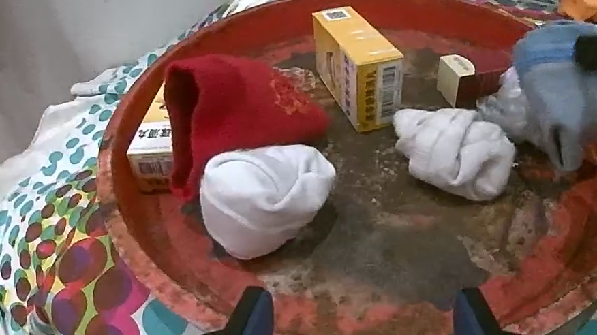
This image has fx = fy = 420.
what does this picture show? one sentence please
it shows a worn red round tray holding bundled socks and small boxes, on top of a colourful dotted cloth.
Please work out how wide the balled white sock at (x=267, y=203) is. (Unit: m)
0.058 metres.
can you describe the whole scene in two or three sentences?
a big round red tray with a worn, stained surface sits on a cloth covered in colourful dots. on it are balled-up white socks, a folded red fabric item, something blue-grey and soft, and a few small cardboard boxes, some of them yellow. dark gripper tips poke in at the bottom edge.
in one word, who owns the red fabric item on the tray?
unknown
